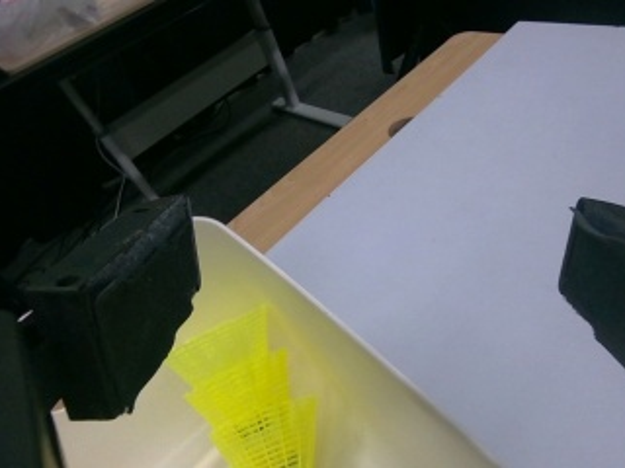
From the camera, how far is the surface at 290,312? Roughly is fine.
Somewhere near 23 centimeters.

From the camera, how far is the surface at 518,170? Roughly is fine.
Somewhere near 38 centimeters.

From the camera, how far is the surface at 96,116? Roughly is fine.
Somewhere near 148 centimeters.

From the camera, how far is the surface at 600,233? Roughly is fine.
Somewhere near 8 centimeters.

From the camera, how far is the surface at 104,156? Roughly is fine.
Somewhere near 157 centimeters.

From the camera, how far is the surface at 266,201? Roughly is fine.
Somewhere near 50 centimeters.

